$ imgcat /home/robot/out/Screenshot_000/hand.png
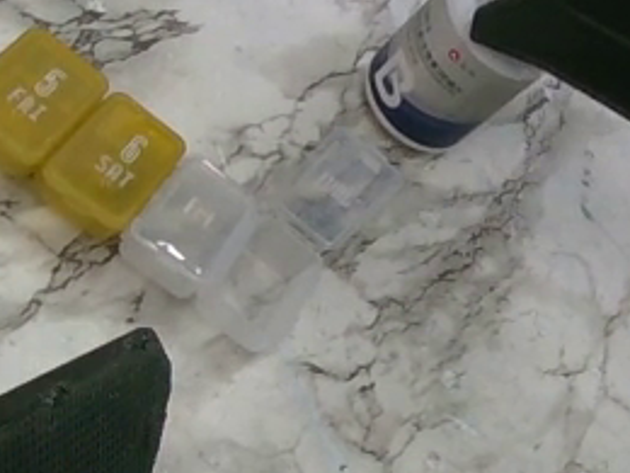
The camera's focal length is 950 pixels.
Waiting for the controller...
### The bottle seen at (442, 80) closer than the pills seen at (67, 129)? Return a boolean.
false

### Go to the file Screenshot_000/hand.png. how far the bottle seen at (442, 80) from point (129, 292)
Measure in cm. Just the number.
13.9

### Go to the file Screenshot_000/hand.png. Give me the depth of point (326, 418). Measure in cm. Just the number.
32.5

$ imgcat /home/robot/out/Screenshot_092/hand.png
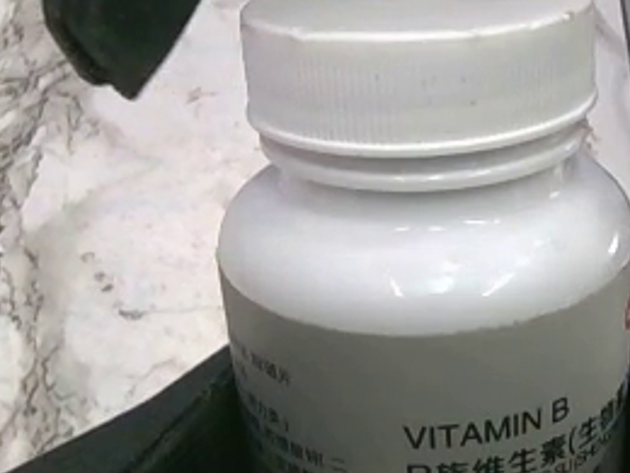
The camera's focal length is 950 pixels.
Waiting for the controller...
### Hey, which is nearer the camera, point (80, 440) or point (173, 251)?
point (80, 440)

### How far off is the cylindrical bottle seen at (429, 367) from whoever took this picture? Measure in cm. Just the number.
9.5

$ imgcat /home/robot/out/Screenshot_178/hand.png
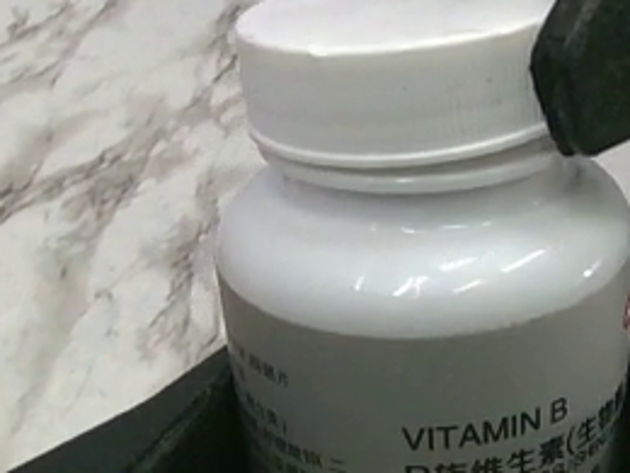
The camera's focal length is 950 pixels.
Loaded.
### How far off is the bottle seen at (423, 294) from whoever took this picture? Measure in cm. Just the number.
9.4

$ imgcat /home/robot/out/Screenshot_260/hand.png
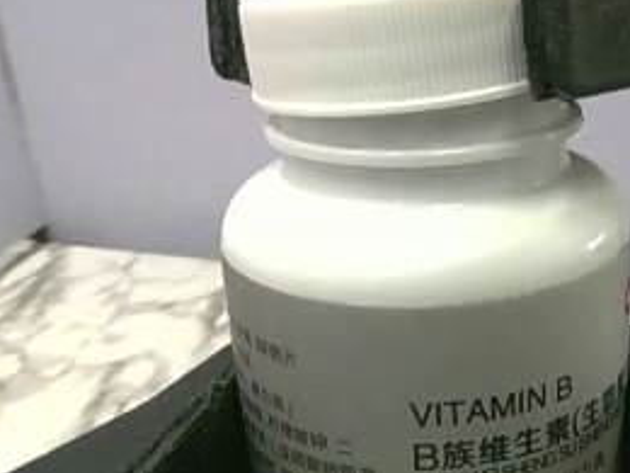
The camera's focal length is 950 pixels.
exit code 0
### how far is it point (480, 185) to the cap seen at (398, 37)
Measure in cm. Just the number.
1.8

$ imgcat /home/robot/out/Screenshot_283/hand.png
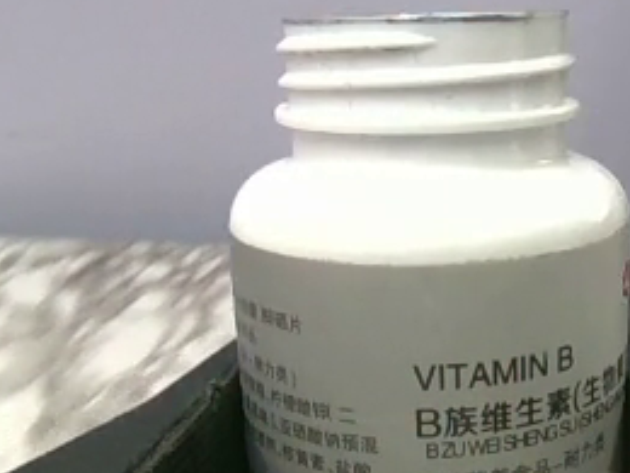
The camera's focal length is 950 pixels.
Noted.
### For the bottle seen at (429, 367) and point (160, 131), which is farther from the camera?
point (160, 131)

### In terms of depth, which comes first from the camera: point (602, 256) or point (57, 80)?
point (602, 256)

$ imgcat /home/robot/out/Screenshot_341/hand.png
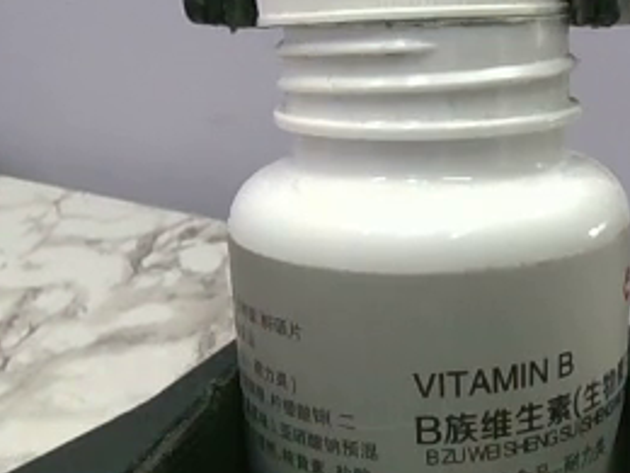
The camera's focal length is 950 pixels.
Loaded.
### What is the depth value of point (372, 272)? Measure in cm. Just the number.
10.0

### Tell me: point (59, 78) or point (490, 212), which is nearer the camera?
point (490, 212)

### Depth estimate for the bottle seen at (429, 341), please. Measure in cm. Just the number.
10.0

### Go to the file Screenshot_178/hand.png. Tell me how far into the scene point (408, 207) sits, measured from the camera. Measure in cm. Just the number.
9.7

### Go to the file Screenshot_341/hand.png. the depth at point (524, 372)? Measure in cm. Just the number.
10.1

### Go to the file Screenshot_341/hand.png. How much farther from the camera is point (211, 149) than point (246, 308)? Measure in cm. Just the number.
80.1

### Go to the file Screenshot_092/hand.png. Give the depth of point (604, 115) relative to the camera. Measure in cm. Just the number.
56.1

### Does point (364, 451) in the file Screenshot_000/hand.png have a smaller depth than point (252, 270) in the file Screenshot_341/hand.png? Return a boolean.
false

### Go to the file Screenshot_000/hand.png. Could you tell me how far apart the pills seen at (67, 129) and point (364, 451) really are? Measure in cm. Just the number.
14.1

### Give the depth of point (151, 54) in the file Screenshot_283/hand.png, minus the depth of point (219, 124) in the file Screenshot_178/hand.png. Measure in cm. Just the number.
24.8

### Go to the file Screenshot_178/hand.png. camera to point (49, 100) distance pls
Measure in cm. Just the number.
58.3

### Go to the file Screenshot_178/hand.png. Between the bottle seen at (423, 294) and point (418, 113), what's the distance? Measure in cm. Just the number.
1.8

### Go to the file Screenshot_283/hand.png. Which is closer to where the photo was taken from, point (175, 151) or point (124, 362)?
point (124, 362)

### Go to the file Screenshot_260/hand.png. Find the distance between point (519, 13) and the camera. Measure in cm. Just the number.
9.2

